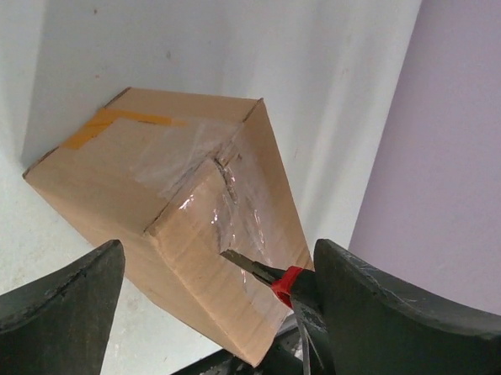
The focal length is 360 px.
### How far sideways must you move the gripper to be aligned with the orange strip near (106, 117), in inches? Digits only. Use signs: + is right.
-3.0

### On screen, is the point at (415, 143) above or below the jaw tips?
Above.

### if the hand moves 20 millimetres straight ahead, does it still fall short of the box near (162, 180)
Yes.

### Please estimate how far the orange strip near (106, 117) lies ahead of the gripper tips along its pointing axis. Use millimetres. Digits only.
115

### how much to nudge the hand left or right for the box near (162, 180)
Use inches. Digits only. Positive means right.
-1.1

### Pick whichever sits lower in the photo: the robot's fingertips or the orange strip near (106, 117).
The robot's fingertips.

